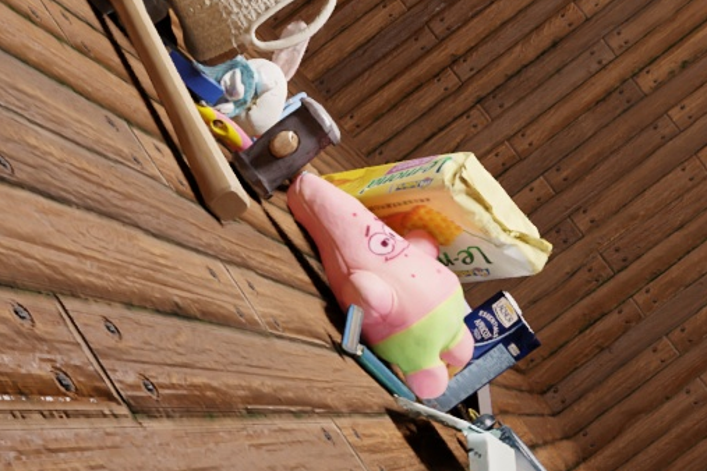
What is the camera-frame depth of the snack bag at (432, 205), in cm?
130.7
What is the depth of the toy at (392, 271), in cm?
117.0
